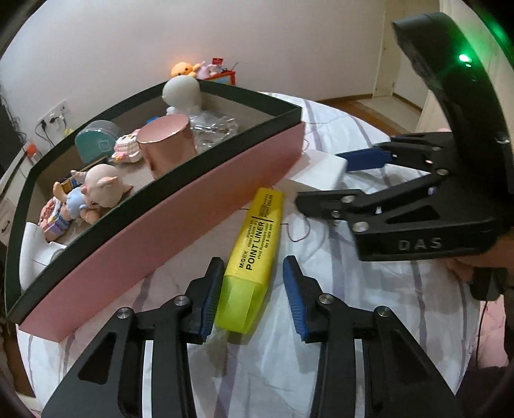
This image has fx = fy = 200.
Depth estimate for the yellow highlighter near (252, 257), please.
Roughly 4.4 in
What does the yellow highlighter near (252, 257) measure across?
Roughly 1.0 in
